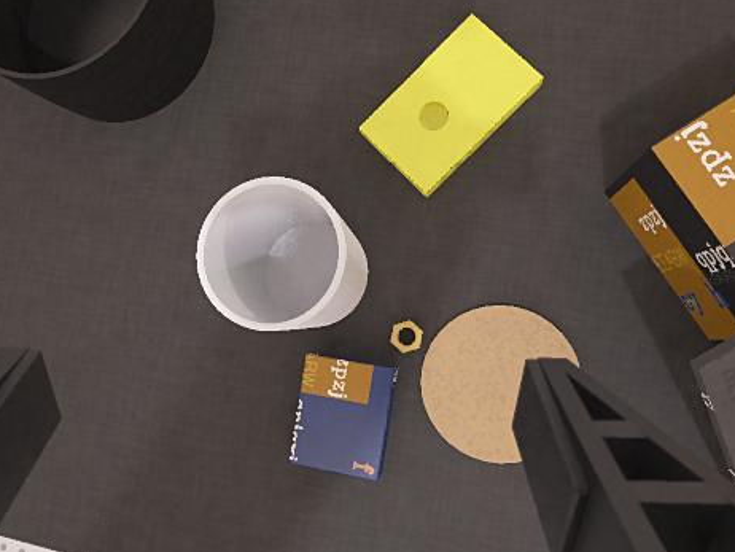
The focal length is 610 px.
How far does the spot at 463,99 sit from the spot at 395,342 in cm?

14 centimetres

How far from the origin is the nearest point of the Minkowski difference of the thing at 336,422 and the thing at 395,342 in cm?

1 centimetre

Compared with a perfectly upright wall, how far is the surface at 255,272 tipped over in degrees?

2 deg

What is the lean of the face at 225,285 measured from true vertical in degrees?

2 deg

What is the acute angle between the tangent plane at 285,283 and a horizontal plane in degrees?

0 deg

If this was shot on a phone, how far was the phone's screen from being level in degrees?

10 deg

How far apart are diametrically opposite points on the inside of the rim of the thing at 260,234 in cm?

6 centimetres

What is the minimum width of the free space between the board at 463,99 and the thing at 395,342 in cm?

7 centimetres

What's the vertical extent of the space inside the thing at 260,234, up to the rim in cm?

8 centimetres

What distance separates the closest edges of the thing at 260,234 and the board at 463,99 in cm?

4 centimetres

